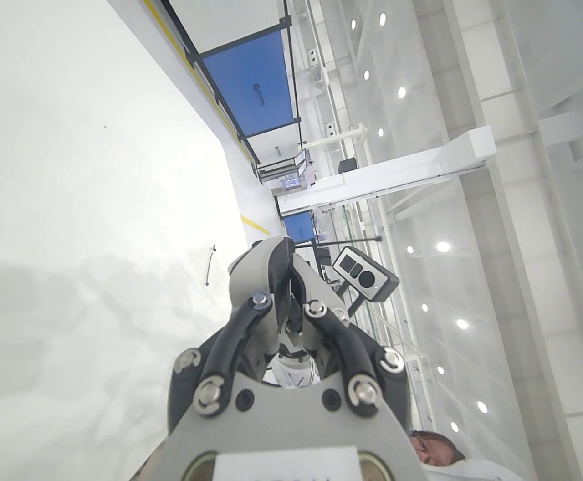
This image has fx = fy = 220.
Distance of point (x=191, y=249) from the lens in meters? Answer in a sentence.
That's 0.36 meters.

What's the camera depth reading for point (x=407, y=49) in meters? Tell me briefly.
About 2.93 meters.

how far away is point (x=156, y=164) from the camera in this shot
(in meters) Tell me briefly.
0.32 meters, roughly.

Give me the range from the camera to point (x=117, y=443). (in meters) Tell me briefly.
Roughly 0.17 meters.

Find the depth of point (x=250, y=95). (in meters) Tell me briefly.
Roughly 2.25 meters from the viewpoint.

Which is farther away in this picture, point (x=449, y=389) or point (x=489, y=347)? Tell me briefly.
Point (x=449, y=389), I'd say.

